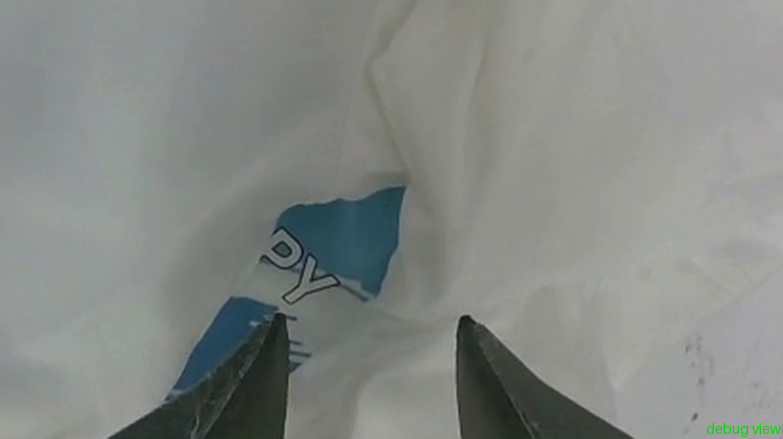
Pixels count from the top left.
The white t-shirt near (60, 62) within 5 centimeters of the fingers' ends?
nope
